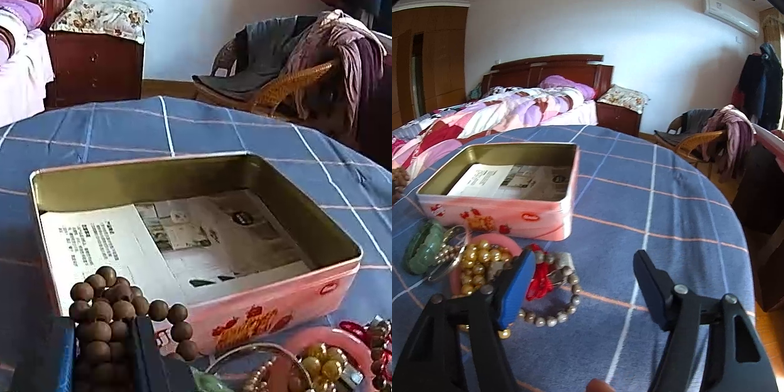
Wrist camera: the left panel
Given the surface at [42, 385] and the open pink tin at [284, 292], the farther one from the lens is the open pink tin at [284, 292].
The camera is separated from the surface at [196, 242] by 295 mm.
The z-distance from the camera to the wicker chair at [290, 79] is 1117 mm.
The vector from the surface at [249, 374] to the wicker chair at [290, 79] has a length of 1052 mm.
From where the picture was taken, the surface at [249, 374] is about 201 mm away.
The range from the camera to the surface at [226, 77] is 1483 mm.
The surface at [304, 261] and the surface at [36, 313] differ in depth, and the closer of them is the surface at [36, 313].
The image puts the surface at [100, 391] at a depth of 95 mm.
